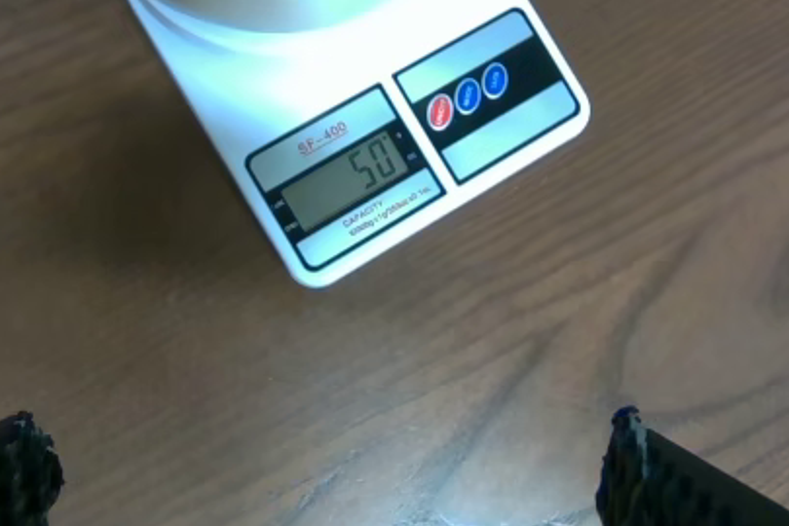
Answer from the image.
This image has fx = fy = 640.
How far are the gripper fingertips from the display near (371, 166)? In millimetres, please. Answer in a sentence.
The display near (371, 166) lies roughly 186 mm from the fingertips.
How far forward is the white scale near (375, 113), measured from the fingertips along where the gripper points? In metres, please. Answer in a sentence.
The remaining forward travel before the fingers are even with the white scale near (375, 113) is 0.196 m.
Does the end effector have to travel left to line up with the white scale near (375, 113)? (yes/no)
no
